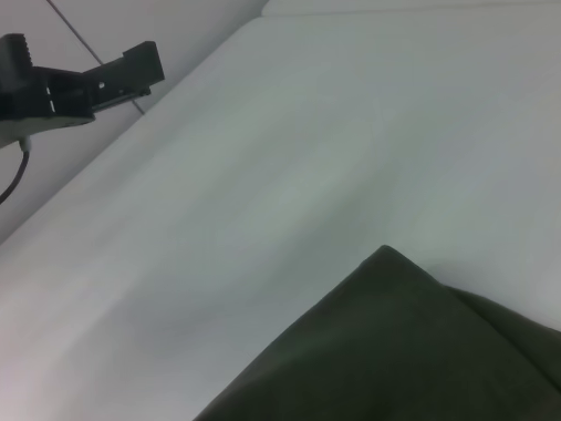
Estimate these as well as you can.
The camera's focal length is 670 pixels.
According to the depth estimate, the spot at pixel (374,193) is 0.460 m from the camera.
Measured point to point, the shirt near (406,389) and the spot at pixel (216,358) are 0.156 m apart.
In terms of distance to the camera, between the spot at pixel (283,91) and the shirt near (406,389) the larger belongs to the spot at pixel (283,91).
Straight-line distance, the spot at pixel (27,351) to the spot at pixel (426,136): 0.380 m.
